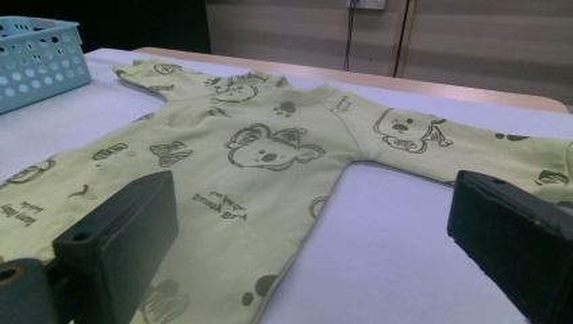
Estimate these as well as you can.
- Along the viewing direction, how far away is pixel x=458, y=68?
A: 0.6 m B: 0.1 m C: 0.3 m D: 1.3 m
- D: 1.3 m
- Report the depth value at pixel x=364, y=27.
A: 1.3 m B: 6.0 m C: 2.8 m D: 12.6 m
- A: 1.3 m
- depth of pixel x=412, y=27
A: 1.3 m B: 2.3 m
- A: 1.3 m
